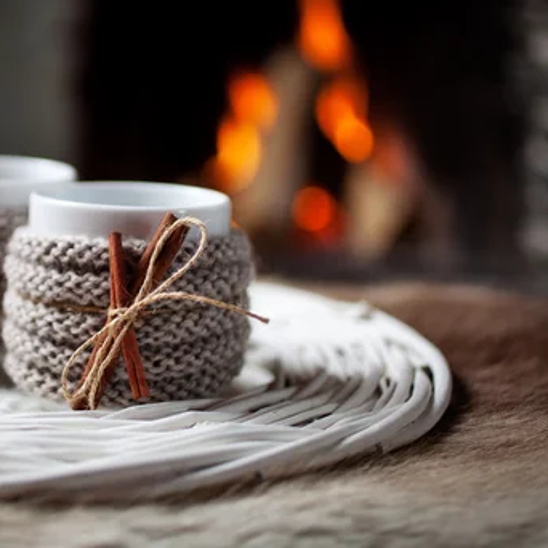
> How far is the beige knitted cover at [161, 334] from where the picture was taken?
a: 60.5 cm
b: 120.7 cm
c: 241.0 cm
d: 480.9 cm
a
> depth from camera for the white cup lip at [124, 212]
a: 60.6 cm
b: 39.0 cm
a
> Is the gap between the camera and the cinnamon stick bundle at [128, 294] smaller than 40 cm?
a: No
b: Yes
a
